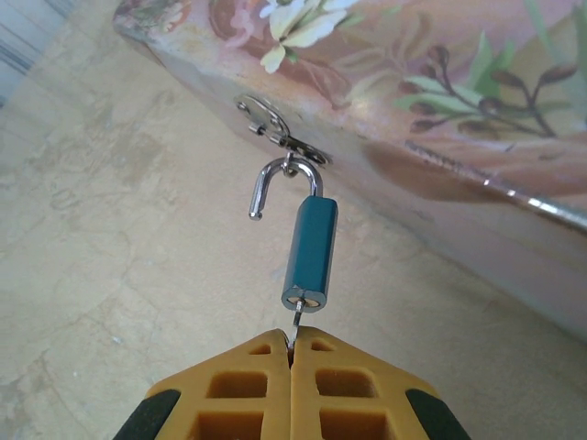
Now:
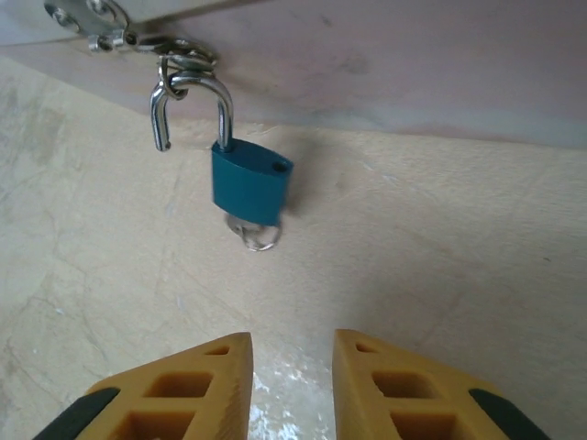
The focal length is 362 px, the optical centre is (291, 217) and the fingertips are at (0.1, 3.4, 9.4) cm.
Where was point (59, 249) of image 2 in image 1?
[130, 276]
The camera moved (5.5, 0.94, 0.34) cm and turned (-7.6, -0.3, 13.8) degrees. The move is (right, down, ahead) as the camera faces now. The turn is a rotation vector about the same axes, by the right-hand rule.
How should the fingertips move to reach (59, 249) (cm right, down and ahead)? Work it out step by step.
Match in image 1: (130, 276)
Lens distortion: small
With the camera's turn undone = (130, 276) rotated by (7.6, 0.3, -13.8) degrees = (148, 263)
Disparity in x = 148 - 59 = 89 px
Pixels from centre = 148 - 291 = -143 px
Depth = (focal length * move right - pixels from centre * move ahead) / disparity = (362 * 5.5 - (-143) * 0.34) / 89 = (1991 - (-48.62)) / 89 = 2039.62 / 89 = 22.9 cm
Right of the camera = (x - centre x) * depth / focal length = (59 - 291) * 22.9 / 362 = -14.7 cm
Down from the camera = (y - centre y) * depth / focal length = (249 - 217) * 22.9 / 362 = 2.0 cm
Offset = (right, down, depth) - fingertips = (-14.7, 2.0, 22.9) - (0.1, 3.4, 9.4) = (-14.8, -1.4, 13.5) cm
Between the fingers? no
